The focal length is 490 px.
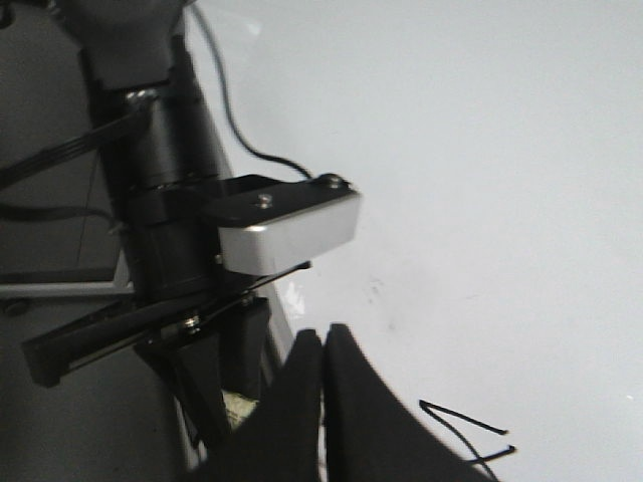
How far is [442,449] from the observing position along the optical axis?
0.067 metres

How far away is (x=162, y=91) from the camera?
21.8cm

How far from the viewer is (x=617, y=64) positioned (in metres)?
0.477

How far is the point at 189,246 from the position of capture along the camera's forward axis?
222 mm

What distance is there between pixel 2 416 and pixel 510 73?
120.0 centimetres

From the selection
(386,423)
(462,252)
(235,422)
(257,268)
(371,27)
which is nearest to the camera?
(386,423)

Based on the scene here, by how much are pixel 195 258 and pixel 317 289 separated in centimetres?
24.1

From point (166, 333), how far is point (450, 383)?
236mm

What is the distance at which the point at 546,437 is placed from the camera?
1.110 ft

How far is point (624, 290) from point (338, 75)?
15.45 inches

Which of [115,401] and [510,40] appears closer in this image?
[510,40]

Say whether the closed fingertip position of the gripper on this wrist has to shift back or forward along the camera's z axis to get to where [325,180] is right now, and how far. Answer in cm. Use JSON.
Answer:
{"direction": "forward", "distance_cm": 9.3}

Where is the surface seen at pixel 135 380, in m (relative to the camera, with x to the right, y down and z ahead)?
(-0.481, 0.377, 1.251)

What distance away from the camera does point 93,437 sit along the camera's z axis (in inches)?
44.18

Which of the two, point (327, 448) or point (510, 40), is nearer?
point (327, 448)

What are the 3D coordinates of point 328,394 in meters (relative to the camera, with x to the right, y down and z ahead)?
(0.000, 0.030, 0.090)

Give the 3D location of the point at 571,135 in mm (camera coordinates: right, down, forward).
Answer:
(225, -88, 456)

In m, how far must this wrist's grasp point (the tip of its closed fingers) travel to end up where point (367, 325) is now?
0.310

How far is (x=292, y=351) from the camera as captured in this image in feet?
0.320

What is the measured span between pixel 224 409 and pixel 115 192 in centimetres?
11.5

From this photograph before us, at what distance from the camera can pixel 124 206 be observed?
226 mm

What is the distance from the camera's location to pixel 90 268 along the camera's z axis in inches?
49.60

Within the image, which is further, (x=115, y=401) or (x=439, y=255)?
(x=115, y=401)

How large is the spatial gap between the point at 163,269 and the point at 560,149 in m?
0.379

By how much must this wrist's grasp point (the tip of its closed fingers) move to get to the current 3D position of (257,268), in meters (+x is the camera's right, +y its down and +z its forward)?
(-0.026, -0.017, 0.069)

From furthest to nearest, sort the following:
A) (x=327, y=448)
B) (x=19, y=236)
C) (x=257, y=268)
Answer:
(x=19, y=236)
(x=257, y=268)
(x=327, y=448)

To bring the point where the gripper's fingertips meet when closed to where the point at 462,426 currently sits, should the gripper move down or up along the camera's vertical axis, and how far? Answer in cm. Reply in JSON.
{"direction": "down", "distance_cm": 11.0}
